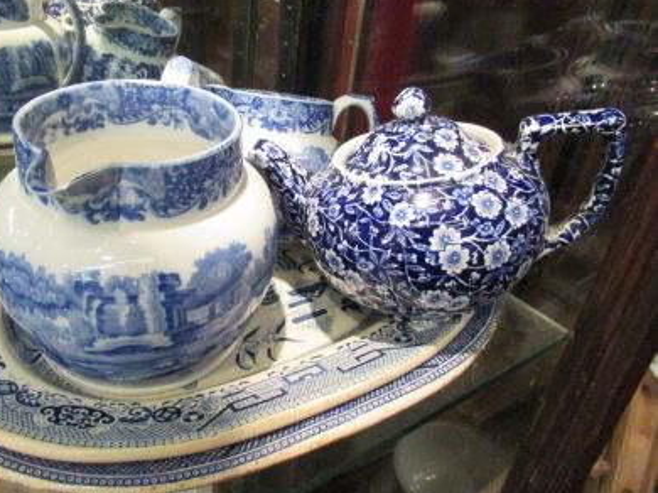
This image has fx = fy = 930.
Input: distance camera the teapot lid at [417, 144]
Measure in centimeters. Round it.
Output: About 56 centimeters
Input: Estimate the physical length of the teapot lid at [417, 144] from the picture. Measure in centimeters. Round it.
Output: About 9 centimeters
